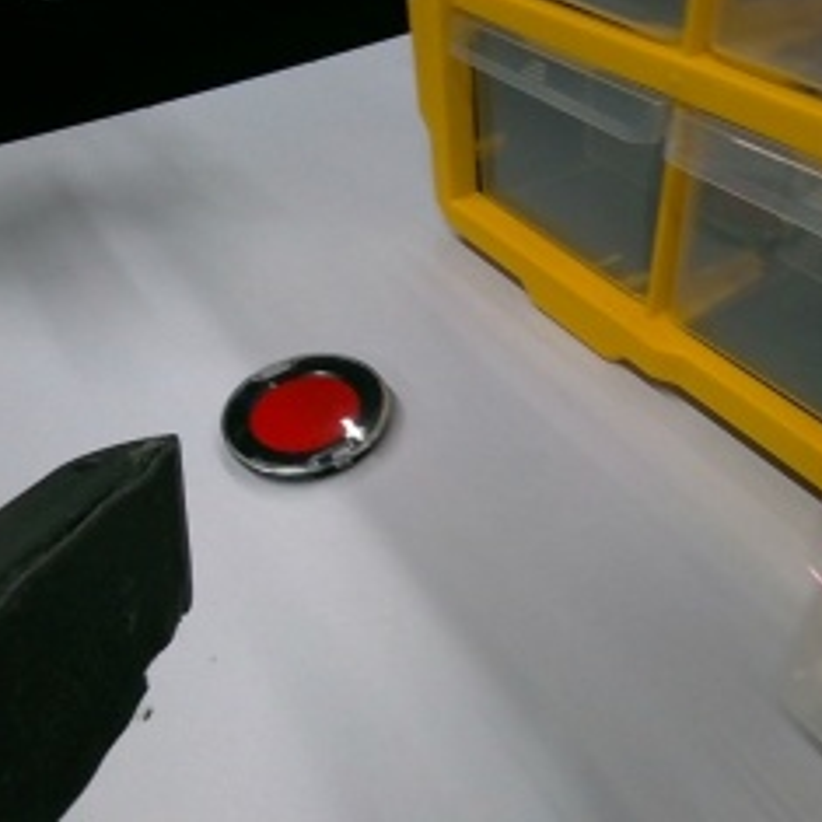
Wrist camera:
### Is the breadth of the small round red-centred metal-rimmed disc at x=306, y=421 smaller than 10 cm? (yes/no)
yes

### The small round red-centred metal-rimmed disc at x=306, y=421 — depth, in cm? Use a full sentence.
The estimated depth of the small round red-centred metal-rimmed disc at x=306, y=421 from the camera is 27.9 cm.

